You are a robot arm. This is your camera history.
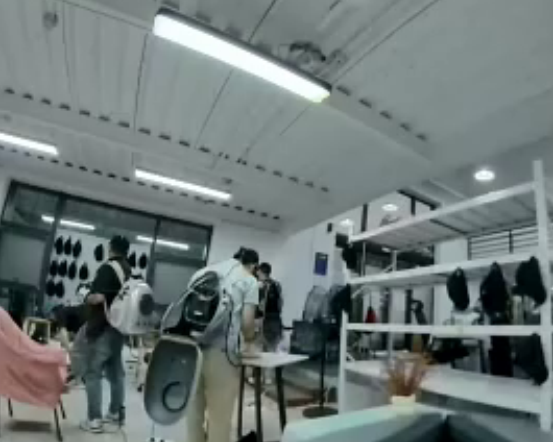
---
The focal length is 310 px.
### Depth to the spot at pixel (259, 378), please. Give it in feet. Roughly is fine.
7

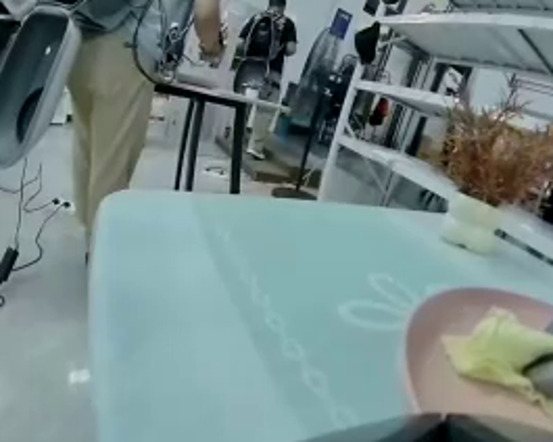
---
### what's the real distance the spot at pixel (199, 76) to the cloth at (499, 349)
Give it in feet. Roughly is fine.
5

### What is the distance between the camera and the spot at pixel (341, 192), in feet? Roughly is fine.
9

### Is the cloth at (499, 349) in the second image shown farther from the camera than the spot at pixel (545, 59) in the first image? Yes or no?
no

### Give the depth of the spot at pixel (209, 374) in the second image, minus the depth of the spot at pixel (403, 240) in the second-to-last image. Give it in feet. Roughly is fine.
-9

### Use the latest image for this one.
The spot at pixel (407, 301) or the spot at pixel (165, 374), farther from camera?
spot at pixel (407, 301)

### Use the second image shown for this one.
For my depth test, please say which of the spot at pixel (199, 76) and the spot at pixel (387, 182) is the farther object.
spot at pixel (387, 182)

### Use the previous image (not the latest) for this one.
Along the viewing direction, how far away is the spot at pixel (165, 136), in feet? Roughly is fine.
13

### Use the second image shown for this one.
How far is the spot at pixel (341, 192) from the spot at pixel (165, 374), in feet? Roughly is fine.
9

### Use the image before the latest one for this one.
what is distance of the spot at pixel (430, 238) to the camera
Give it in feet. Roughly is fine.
9

